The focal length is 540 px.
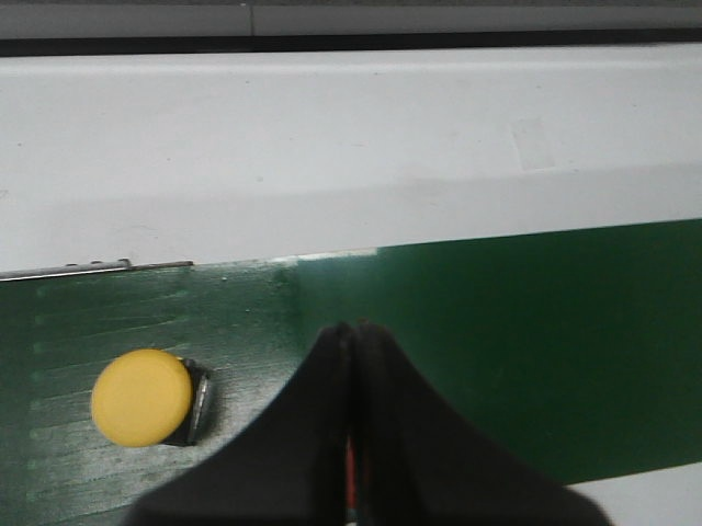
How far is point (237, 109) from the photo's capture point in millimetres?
431

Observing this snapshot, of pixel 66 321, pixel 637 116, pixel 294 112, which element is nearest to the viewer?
pixel 66 321

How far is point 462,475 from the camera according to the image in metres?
0.065

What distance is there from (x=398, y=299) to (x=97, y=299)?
0.557ft

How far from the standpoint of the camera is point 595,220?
0.427 meters

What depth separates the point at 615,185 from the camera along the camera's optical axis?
44.1cm

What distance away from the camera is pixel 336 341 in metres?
0.109

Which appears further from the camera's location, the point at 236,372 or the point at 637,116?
the point at 637,116

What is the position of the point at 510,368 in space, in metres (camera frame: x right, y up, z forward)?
(0.092, -0.075, 0.311)

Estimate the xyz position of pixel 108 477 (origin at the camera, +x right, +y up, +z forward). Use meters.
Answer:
(-0.121, -0.119, 0.270)

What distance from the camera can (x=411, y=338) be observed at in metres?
0.312

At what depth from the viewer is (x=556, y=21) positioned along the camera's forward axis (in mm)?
467

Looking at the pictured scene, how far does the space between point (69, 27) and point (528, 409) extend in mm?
421

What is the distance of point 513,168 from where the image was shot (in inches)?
17.21

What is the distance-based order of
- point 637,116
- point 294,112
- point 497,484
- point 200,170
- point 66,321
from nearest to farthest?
point 497,484 < point 66,321 < point 200,170 < point 294,112 < point 637,116

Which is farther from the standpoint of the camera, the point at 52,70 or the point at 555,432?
the point at 52,70

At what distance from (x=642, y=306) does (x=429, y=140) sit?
198 millimetres

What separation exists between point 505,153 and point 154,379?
0.322 metres

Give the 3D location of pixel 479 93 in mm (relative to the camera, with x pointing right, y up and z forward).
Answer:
(110, 124, 462)

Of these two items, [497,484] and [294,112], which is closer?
[497,484]

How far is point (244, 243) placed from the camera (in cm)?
38.9

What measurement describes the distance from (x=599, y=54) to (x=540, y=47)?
0.181 feet

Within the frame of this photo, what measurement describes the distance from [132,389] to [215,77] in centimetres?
28.2
